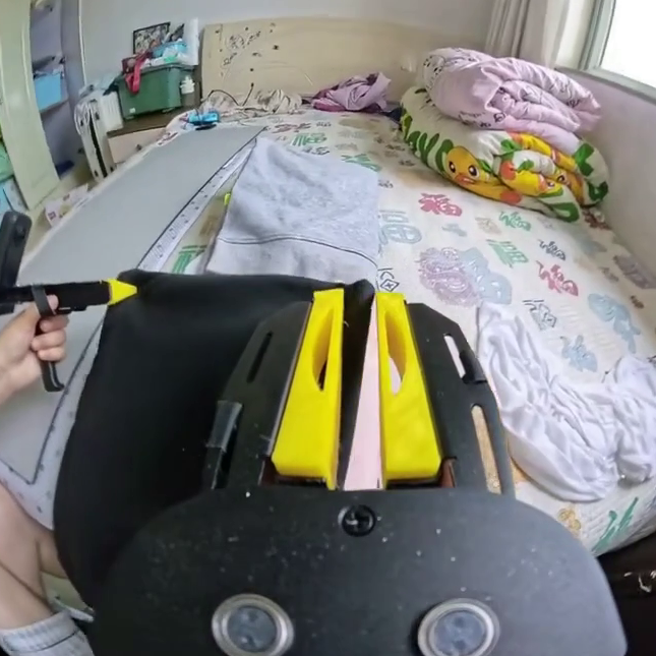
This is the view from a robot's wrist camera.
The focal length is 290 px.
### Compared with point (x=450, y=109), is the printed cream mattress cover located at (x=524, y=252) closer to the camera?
Yes.

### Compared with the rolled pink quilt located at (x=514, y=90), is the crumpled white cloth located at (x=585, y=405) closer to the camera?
Yes.

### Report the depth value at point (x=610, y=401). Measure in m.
Approx. 0.293 m.

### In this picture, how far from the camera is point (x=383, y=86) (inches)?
Approx. 49.3 in.

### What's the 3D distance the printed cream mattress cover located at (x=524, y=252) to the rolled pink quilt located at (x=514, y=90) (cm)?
Approx. 47.9 cm.

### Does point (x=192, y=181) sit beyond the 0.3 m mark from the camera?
Yes.

